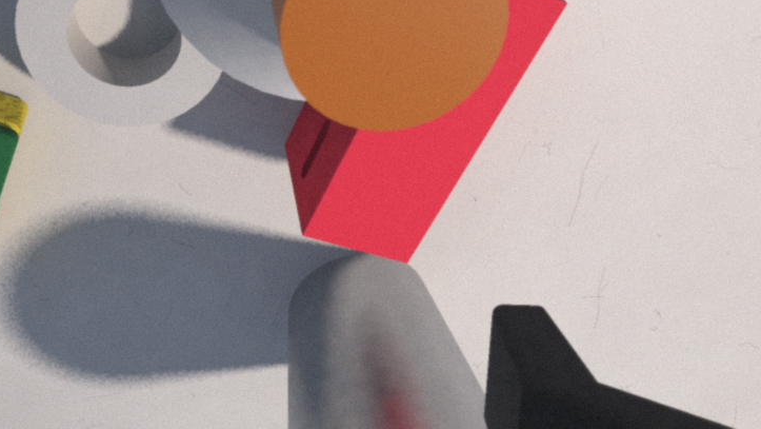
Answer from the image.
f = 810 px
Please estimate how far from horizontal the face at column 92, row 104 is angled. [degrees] 0 degrees
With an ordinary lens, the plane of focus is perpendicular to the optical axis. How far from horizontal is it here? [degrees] 39 degrees
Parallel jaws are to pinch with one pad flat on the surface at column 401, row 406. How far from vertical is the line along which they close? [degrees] 84 degrees
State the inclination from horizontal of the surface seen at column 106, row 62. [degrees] 90 degrees
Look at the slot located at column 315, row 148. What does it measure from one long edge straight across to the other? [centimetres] 0.6 cm
